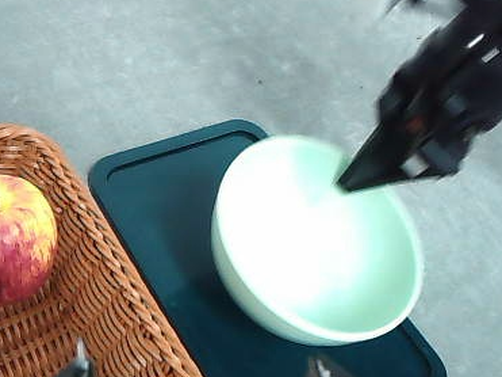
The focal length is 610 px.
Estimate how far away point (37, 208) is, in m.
0.35
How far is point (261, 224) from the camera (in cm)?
44.3
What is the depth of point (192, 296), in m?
0.43
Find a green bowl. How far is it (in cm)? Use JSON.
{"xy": [320, 262], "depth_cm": 44.6}
